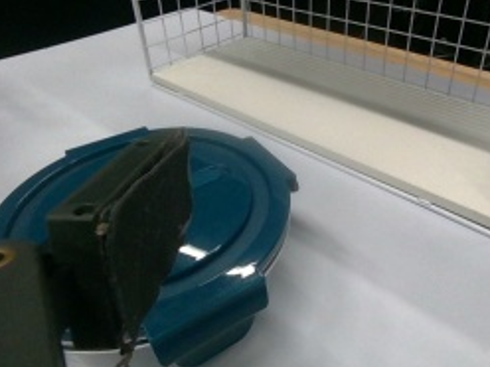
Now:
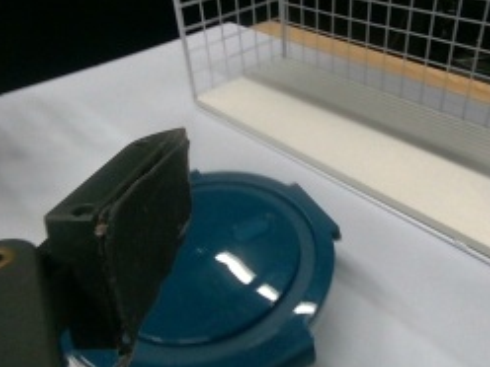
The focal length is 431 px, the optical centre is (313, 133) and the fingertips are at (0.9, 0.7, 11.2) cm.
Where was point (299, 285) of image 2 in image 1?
[251, 230]
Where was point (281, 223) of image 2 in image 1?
[234, 174]
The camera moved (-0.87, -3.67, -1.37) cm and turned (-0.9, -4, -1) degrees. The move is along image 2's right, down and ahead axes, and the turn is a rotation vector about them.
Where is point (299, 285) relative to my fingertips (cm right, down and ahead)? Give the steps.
In image 1: (251, 230)
Lens distortion: small
With the camera's turn undone = (251, 230) rotated by (0.9, 4, 1) degrees = (280, 221)
Disparity in y = 221 - 285 = -64 px
Pixels from centre = 221 - 133 = 88 px
Depth = (focal length * move down - pixels from centre * move ahead) / disparity = (431 * (-3.67) - 88 * (-1.37)) / (-64) = (-1581.77 - (-120.56)) / (-64) = -1461.21 / (-64) = 22.8 cm
Right of the camera = (x - centre x) * depth / focal length = (299 - 313) * 22.8 / 431 = -0.7 cm
Down from the camera = (y - centre y) * depth / focal length = (285 - 133) * 22.8 / 431 = 8.0 cm
Offset = (right, down, depth) - fingertips = (-0.7, 8.0, 22.8) - (0.9, 0.7, 11.2) = (-1.6, 7.3, 11.6) cm
Is that point where the fingertips would close? no
